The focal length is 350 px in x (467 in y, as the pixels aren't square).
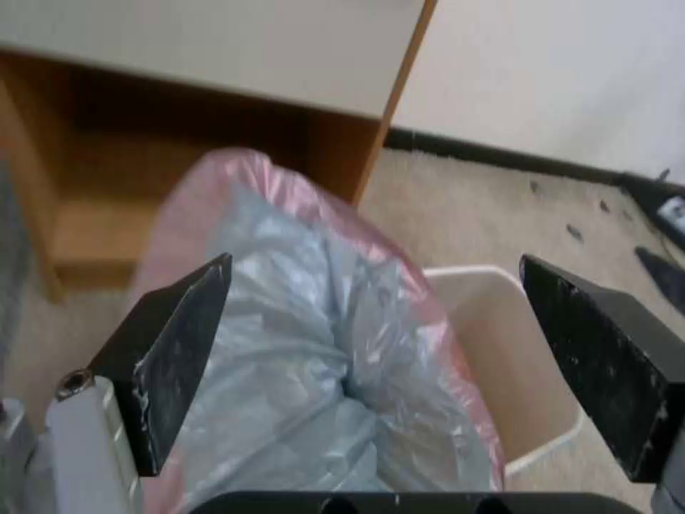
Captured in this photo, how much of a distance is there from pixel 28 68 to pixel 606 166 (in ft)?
5.684

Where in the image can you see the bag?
(300, 357)

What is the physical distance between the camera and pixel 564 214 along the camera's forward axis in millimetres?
1199

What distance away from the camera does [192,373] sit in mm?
96

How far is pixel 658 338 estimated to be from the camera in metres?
0.078

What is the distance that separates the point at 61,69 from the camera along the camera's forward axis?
459mm

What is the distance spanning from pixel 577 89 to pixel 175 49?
3.878 feet

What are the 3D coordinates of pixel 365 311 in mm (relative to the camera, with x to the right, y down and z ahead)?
(16, 30, 250)

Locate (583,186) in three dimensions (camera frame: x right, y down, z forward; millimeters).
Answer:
(960, -207, 1388)

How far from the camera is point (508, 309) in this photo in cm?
37.9

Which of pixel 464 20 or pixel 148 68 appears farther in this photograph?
pixel 464 20

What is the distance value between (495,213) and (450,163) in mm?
177

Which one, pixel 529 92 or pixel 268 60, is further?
pixel 529 92

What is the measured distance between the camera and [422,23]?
0.363 metres

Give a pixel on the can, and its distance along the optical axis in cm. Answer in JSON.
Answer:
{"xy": [528, 385], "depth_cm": 36.2}

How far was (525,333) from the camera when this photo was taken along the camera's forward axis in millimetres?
368

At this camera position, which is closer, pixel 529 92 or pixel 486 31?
pixel 486 31

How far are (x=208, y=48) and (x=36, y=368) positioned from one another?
1.173 feet

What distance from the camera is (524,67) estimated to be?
95.1 cm
